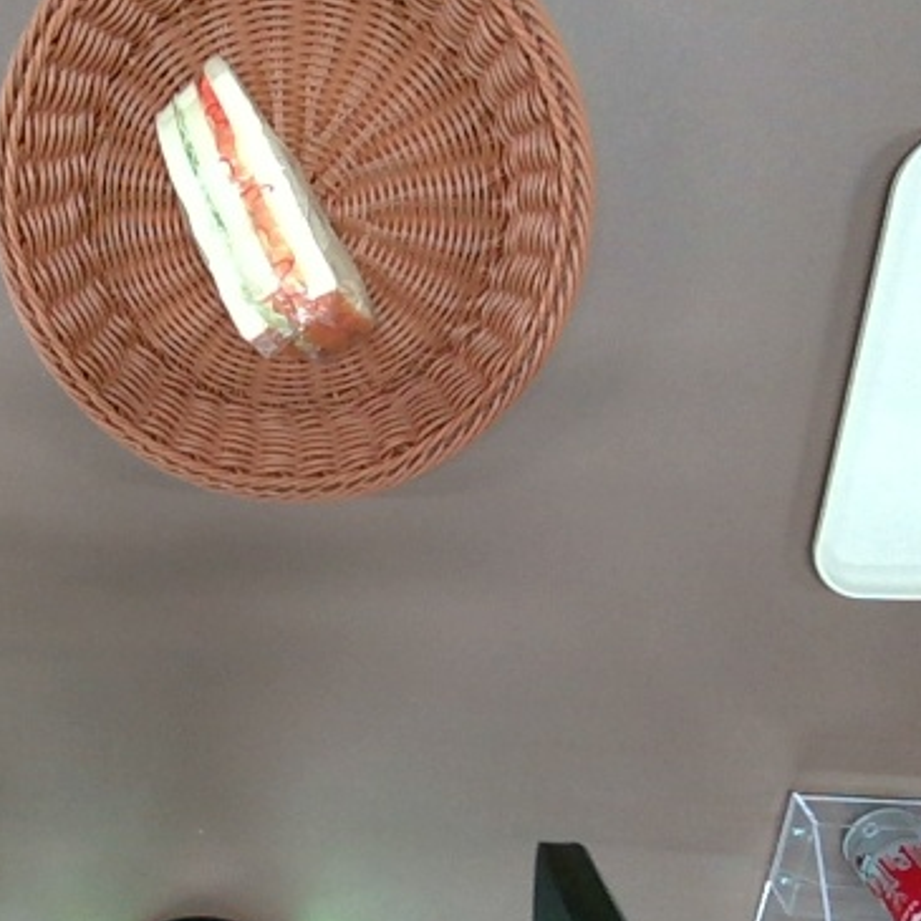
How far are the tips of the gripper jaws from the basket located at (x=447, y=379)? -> 39.7 centimetres
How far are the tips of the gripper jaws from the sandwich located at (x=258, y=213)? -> 33.6 centimetres
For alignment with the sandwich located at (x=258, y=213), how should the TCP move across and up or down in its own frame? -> 1.7 centimetres left; 15.1 centimetres up
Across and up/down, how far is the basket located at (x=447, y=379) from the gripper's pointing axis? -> 7.9 centimetres right; 7.8 centimetres up
